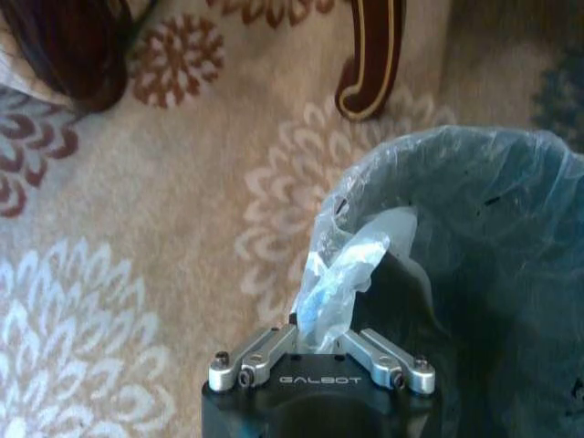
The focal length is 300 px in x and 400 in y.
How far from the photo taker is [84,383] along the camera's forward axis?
16.73 inches

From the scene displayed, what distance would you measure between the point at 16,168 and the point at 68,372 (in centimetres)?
35.4

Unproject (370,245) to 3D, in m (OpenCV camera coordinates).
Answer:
(0.040, 0.010, 0.158)

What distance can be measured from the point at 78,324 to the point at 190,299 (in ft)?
0.59

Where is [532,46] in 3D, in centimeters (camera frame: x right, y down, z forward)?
(45.5, -25.0, 56.5)

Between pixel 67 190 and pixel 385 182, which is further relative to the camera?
pixel 67 190

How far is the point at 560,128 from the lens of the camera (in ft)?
1.62

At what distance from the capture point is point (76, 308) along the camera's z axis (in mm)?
465

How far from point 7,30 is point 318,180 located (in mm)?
500

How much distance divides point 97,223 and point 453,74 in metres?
0.69

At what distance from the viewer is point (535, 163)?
197 millimetres

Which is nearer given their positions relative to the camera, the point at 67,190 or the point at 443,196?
the point at 443,196

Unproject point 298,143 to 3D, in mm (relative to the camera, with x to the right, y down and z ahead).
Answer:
(5, -105, 538)

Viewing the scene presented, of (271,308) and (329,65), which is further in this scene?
(329,65)

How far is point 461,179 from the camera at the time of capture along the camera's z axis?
0.701ft

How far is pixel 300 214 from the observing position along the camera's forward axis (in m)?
0.49

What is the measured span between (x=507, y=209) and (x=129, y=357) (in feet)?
1.58

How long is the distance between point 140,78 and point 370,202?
63.2cm

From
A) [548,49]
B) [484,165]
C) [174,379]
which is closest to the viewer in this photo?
[484,165]

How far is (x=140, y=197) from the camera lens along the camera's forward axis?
1.731ft

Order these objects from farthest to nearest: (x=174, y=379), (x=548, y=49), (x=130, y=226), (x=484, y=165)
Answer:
(x=548, y=49) > (x=130, y=226) > (x=174, y=379) > (x=484, y=165)

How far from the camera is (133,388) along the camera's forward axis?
41.5cm

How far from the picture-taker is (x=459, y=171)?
0.21 metres
